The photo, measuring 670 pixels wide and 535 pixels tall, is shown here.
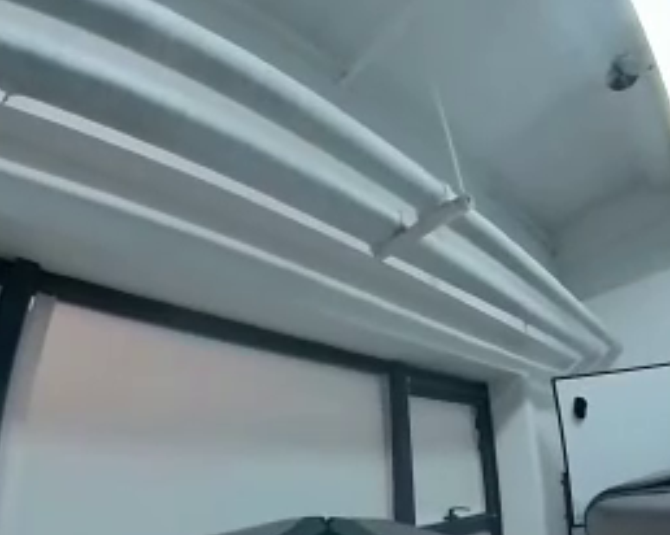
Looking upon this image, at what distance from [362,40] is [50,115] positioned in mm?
1566

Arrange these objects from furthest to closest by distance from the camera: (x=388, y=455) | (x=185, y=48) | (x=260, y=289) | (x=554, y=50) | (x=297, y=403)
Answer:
(x=554, y=50), (x=388, y=455), (x=297, y=403), (x=260, y=289), (x=185, y=48)

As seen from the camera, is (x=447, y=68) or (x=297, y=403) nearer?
(x=297, y=403)

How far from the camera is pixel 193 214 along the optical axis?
47.60 inches

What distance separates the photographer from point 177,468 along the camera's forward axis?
1.13m

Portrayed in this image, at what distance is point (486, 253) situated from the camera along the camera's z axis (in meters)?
1.44

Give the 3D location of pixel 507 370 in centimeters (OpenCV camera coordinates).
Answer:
(103.0, 59.1, 214.5)

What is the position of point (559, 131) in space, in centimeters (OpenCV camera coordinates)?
(149.3, -95.0, 240.0)

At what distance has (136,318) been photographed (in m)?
1.25

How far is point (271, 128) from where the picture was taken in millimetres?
1042

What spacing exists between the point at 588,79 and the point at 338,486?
8.634 ft

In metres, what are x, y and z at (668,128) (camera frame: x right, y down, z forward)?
(2.362, -1.071, 2.278)

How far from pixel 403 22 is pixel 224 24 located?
84.5 cm

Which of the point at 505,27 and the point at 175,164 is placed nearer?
the point at 175,164

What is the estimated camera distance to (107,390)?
3.628ft

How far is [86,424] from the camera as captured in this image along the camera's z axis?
3.347 feet

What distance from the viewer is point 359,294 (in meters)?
1.57

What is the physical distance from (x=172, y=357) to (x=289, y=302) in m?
0.46

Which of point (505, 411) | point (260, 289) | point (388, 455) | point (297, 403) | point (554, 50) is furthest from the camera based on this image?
point (505, 411)

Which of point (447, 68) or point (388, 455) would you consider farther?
point (447, 68)

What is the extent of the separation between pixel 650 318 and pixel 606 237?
2.673 feet

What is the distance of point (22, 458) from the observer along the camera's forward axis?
85.7 cm

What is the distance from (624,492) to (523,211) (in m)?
3.37
